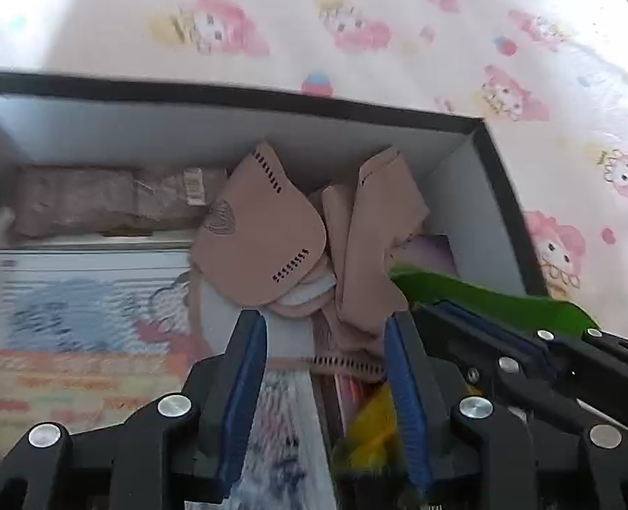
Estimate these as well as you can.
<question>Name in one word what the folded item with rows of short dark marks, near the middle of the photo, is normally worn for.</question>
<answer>Protection</answer>
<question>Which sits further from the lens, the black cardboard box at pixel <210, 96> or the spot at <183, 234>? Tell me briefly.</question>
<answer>The spot at <183, 234>, it's more distant.</answer>
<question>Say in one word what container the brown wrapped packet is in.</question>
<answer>Box</answer>
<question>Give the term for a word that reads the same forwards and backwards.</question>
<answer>A palindrome</answer>
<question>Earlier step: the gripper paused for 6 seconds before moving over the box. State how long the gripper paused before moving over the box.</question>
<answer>The gripper paused for 6 seconds.</answer>
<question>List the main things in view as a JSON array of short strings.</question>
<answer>["open box with dark rim", "pinkish-brown face masks", "brown wrapped packet", "printed paper", "green item", "yellow item", "black and blue gripper", "cartoon-patterned cloth"]</answer>
